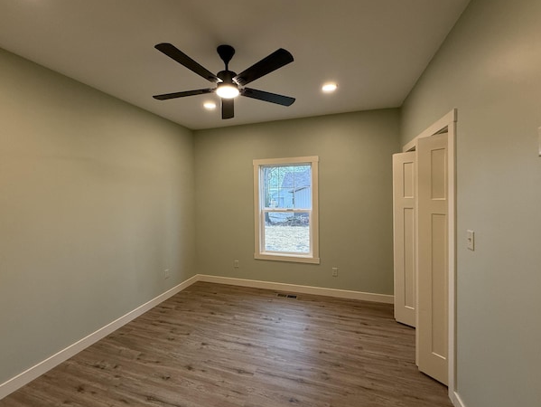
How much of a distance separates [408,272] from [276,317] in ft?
5.42

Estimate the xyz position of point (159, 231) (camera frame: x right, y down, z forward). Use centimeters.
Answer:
(-162, 41, 347)

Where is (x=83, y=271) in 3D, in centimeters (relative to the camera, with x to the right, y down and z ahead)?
(-192, 69, 243)

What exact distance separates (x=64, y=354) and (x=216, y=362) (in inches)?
56.6

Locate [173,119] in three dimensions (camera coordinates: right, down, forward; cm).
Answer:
(-149, -129, 362)

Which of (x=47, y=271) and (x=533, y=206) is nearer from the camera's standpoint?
(x=533, y=206)

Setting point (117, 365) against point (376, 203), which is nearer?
point (117, 365)

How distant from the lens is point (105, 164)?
2.64 m

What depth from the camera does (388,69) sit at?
225cm

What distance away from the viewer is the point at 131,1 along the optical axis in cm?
141

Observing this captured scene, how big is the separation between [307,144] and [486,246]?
265 centimetres

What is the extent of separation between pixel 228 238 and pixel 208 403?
253cm

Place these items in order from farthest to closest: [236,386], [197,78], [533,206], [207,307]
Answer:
[207,307], [197,78], [236,386], [533,206]

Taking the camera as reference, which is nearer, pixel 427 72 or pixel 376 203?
pixel 427 72

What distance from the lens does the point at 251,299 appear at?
353 centimetres

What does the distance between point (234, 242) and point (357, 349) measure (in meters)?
2.38

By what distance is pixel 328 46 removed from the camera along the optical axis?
6.18ft

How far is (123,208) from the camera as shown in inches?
114

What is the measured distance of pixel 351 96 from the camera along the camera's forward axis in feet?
9.40

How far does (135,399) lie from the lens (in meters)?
1.81

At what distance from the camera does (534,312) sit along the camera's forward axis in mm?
1033

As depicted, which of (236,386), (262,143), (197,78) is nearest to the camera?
(236,386)

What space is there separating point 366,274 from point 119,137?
12.2 feet
